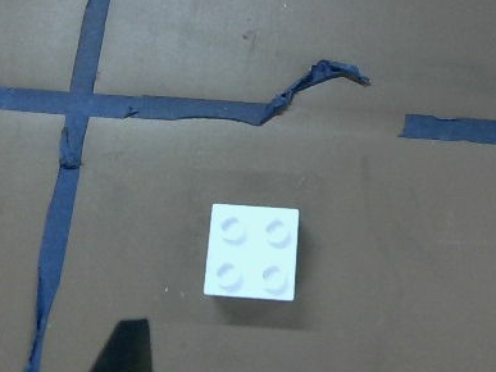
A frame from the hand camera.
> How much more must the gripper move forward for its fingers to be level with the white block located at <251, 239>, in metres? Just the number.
0.054
